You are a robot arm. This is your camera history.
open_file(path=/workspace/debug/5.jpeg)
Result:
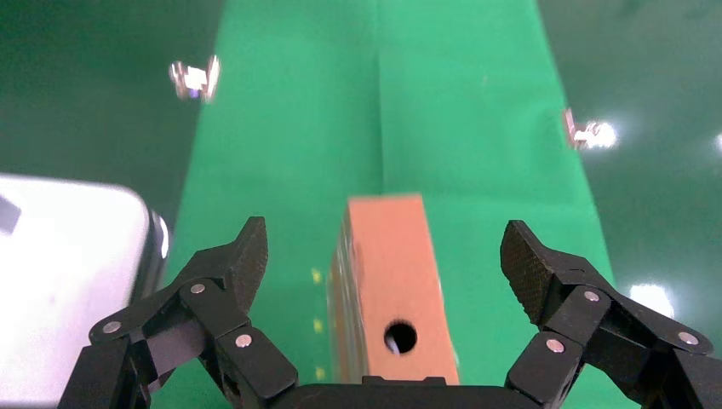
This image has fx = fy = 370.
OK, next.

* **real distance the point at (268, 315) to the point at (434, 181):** 0.272 m
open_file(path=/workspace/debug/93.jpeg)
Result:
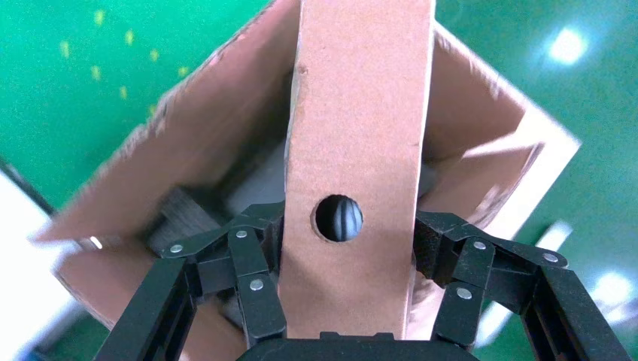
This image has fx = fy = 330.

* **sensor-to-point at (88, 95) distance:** 0.492 m
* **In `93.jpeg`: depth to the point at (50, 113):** 0.490 m
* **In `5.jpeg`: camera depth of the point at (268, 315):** 0.427 m
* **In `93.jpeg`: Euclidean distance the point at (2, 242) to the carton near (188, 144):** 0.362 m
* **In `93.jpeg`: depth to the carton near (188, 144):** 0.379 m
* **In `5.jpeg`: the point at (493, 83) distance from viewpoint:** 0.581 m
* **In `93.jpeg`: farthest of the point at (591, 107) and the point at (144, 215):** The point at (591, 107)
